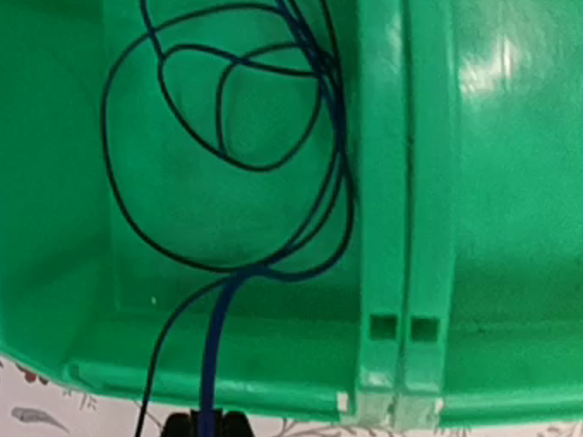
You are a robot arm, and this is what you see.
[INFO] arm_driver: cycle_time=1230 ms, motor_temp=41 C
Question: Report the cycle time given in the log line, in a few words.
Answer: 1230 ms

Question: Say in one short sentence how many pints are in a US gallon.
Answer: There are 8 pints in a US gallon.

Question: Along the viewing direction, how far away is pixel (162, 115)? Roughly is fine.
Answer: 21cm

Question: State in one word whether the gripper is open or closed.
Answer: Closed

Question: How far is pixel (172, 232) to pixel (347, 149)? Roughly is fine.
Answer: 7cm

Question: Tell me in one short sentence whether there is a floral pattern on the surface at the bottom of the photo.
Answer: Yes, the surface at the bottom has a floral pattern.

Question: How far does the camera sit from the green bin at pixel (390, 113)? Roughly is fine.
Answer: 13cm

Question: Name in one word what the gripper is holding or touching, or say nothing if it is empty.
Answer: Cable

